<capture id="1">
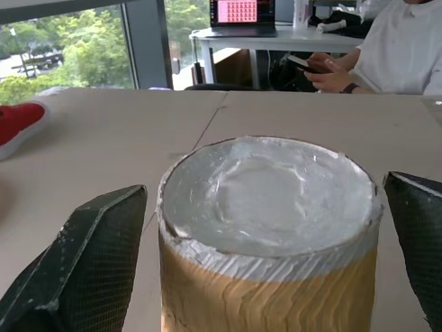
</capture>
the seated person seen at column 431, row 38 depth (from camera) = 31.2 inches
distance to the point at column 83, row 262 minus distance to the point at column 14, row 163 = -15.7 inches
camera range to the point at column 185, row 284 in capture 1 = 3.0 inches
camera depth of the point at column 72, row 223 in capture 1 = 2.8 inches
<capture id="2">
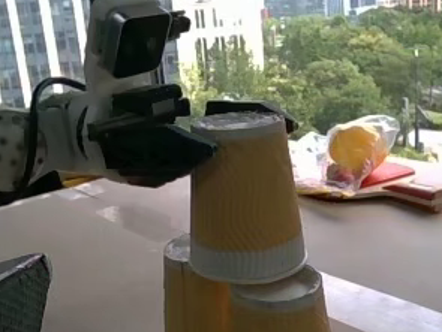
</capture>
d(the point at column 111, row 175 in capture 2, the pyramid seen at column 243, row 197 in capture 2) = 4.3 inches
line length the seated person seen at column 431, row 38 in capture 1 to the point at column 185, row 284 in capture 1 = 36.4 inches
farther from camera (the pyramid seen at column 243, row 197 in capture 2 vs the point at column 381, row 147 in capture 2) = The point at column 381, row 147 in capture 2
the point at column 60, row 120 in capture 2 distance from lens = 16.2 inches
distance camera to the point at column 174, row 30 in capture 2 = 15.8 inches
